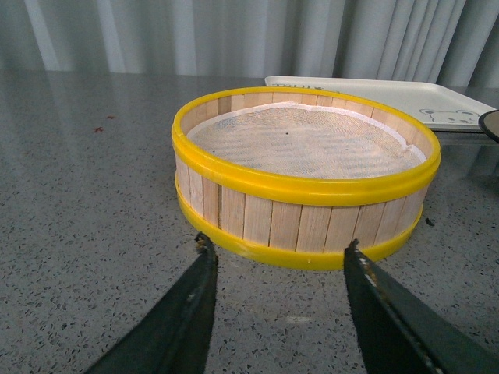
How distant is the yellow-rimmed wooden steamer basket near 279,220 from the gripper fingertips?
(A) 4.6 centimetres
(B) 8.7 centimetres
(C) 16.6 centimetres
B
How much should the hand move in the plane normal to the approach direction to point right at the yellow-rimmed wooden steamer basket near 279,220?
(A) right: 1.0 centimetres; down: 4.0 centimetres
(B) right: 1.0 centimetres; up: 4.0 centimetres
A
